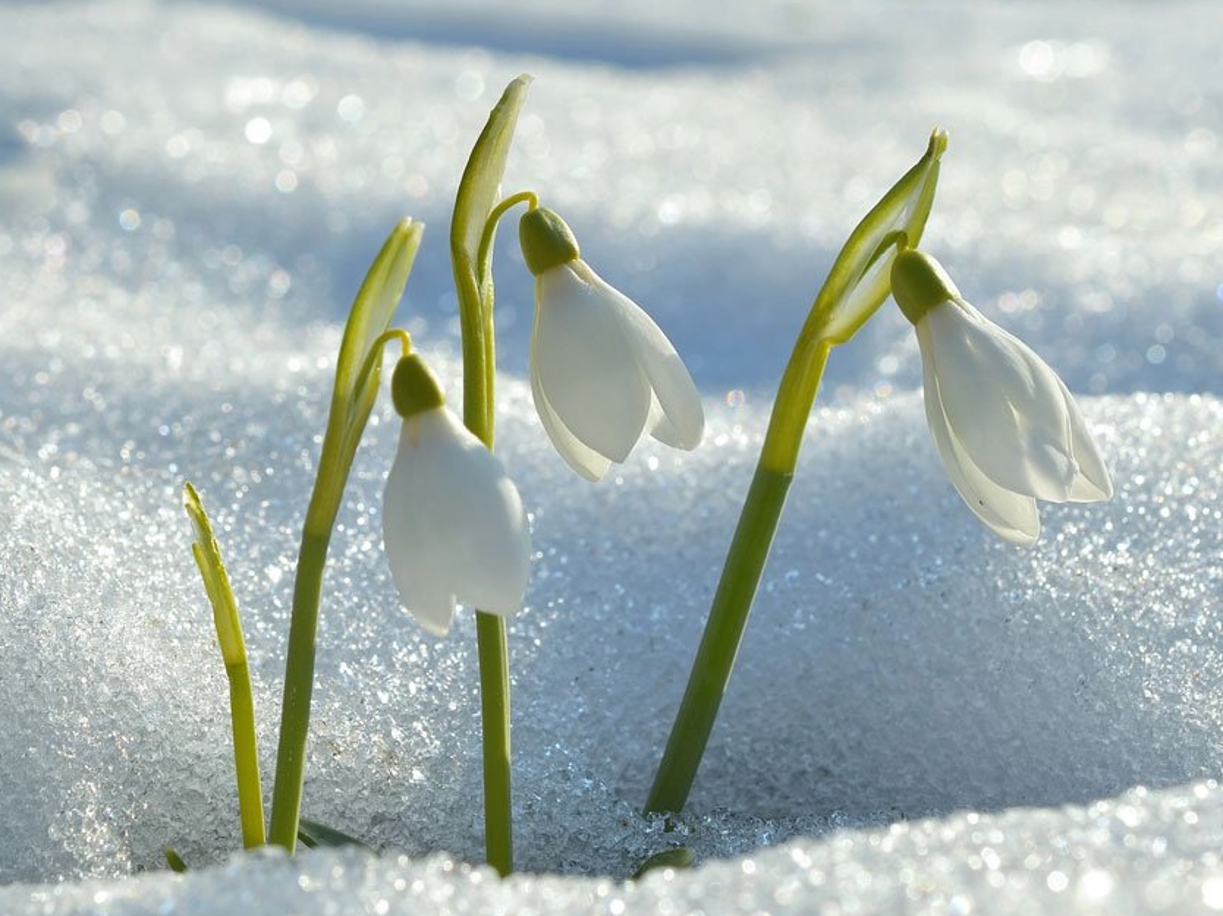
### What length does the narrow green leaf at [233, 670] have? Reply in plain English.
It's about 3.9 cm long.

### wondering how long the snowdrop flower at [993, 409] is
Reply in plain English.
Around 2.9 cm long.

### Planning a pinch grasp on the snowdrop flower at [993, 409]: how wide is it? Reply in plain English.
1.4 cm wide.

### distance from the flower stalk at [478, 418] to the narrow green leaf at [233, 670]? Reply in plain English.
approx 3.8 cm

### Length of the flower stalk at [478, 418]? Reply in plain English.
It measures roughly 8.4 cm.

